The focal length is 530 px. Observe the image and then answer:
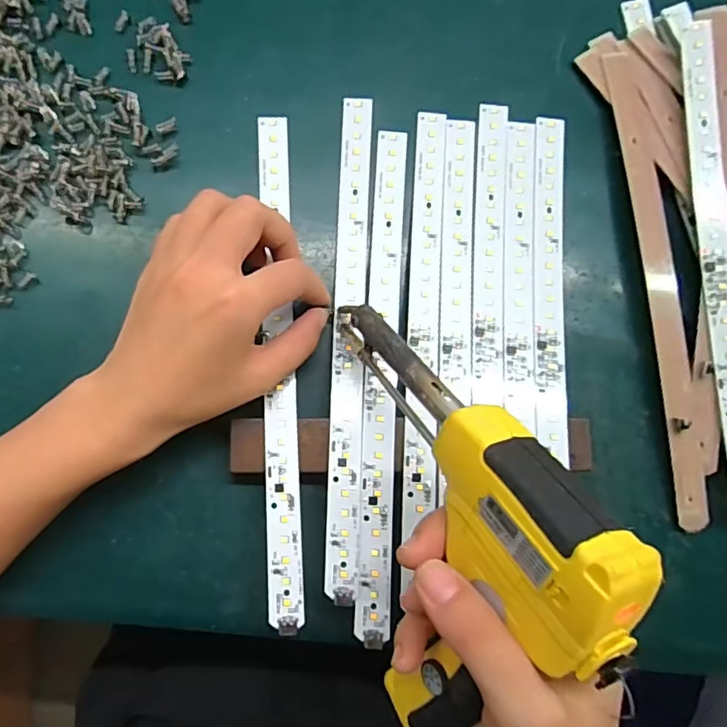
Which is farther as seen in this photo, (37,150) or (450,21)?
(450,21)

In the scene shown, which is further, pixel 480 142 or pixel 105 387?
pixel 480 142

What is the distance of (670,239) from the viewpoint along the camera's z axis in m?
0.34

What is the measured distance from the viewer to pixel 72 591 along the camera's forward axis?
0.26 m

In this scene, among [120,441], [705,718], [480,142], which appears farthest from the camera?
[705,718]

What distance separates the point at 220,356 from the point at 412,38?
24.1 cm

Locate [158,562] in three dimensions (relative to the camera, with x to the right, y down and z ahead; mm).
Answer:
(-113, 110, 272)

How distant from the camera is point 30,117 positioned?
0.29 metres

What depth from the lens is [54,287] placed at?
0.940 feet

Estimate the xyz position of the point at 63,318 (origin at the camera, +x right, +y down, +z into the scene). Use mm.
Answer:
(-171, -25, 283)

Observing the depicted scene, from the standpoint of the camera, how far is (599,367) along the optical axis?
0.33 m

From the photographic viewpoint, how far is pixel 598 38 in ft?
1.20

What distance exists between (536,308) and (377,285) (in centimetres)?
9.1

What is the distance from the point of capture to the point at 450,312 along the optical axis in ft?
1.02

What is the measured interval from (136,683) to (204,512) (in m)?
0.22

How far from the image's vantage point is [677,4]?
0.38m

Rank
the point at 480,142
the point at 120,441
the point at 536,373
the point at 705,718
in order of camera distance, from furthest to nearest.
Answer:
the point at 705,718
the point at 480,142
the point at 536,373
the point at 120,441

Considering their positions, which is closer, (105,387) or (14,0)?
(105,387)

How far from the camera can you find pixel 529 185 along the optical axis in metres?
0.34

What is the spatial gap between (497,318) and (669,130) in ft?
0.52

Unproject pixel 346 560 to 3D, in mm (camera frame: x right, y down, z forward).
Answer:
(-10, 99, 260)

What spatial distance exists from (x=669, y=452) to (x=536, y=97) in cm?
22.5

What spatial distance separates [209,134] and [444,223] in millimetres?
149
